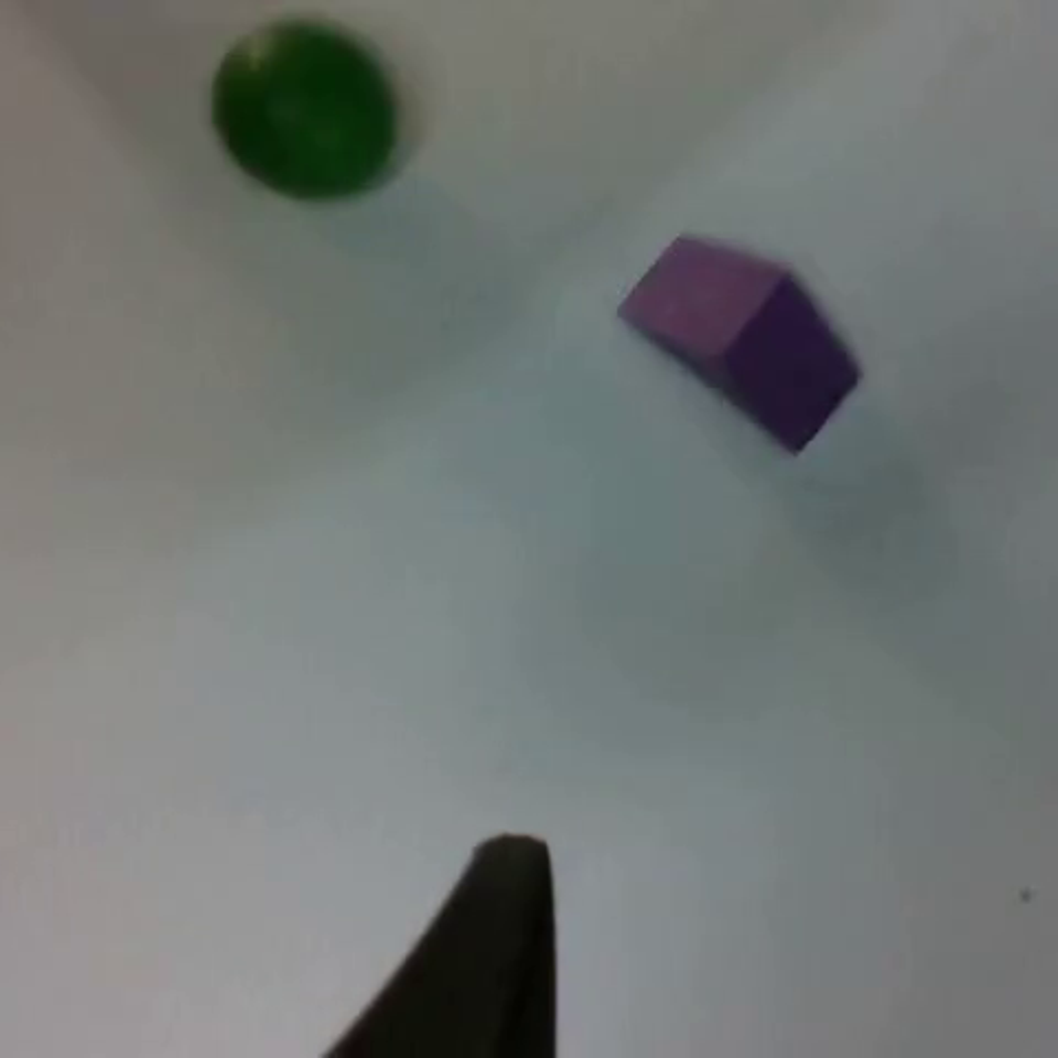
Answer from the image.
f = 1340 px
The span of the block at pixel 728,309 from edge to edge is 0.031 m.
Lengthwise, the block at pixel 728,309 comes in at around 0.058 m.
The block at pixel 728,309 is at a depth of 0.314 m.
